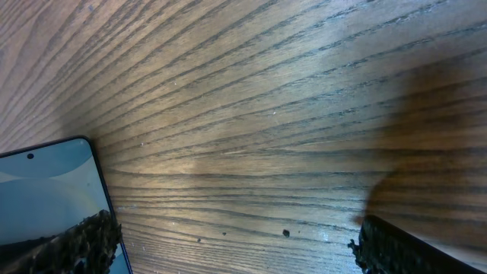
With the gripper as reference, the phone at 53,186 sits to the left.
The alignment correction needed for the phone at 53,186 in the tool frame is 0.126 m to the left and 0.028 m down.
